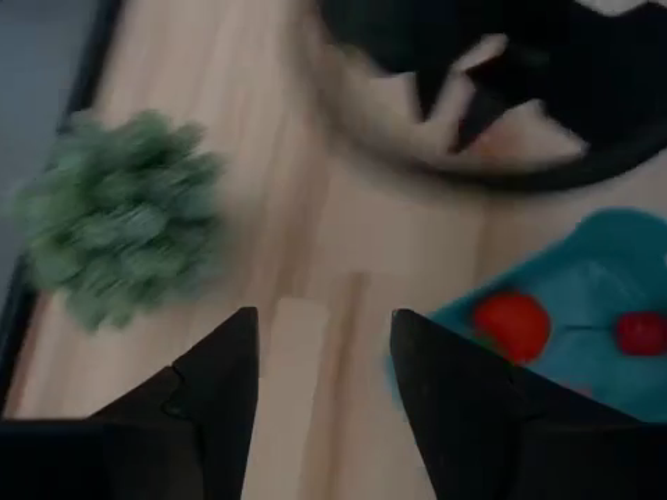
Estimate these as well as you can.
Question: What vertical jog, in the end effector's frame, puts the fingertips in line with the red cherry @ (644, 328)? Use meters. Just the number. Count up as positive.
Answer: -0.06

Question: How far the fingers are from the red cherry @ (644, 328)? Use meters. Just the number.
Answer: 0.22

